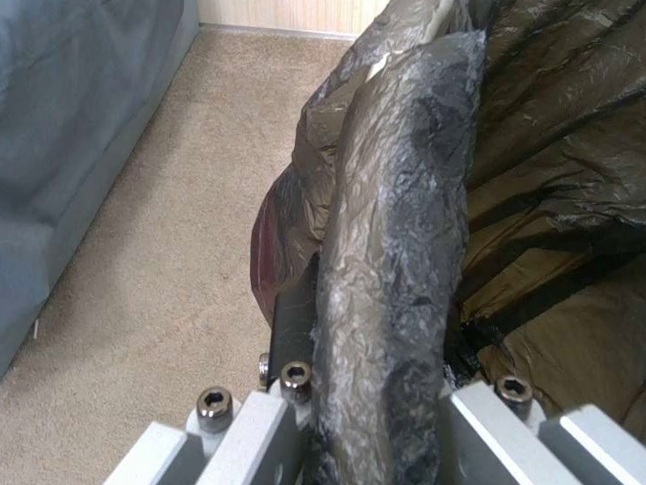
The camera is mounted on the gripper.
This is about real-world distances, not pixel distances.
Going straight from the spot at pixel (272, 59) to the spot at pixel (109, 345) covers 608mm.
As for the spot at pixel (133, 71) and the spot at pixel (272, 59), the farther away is the spot at pixel (272, 59).
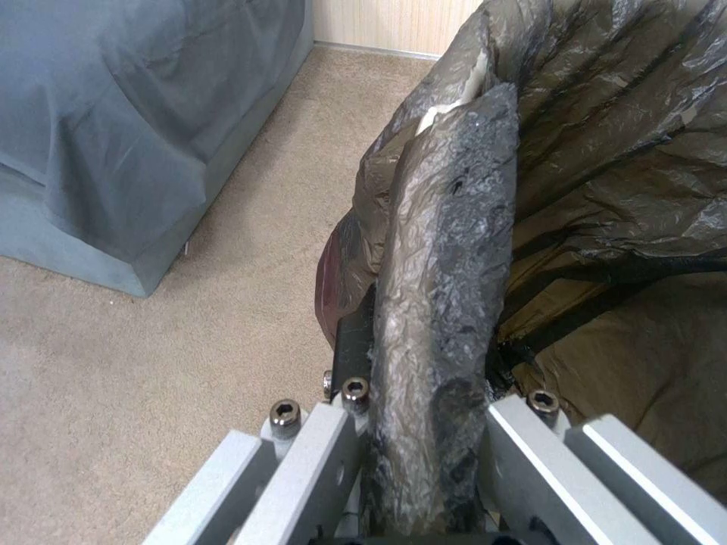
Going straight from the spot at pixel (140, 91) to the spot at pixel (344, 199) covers 386mm.
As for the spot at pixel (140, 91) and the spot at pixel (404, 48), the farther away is the spot at pixel (404, 48).
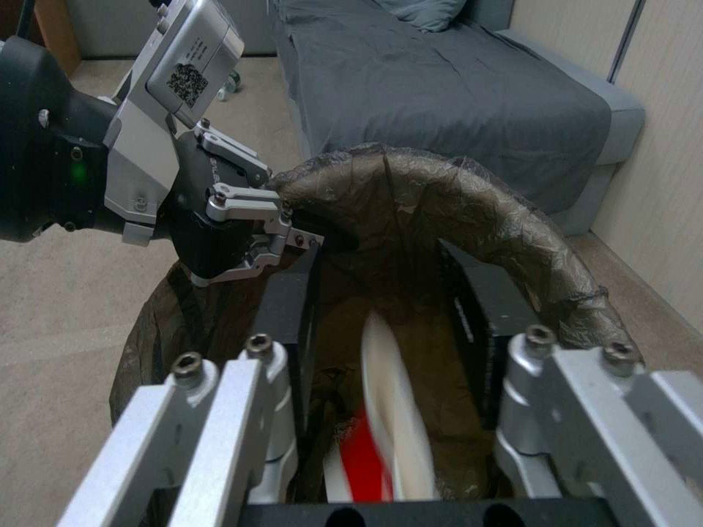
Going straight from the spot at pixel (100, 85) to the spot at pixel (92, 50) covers 272mm.
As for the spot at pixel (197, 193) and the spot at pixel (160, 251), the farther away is the spot at pixel (160, 251).
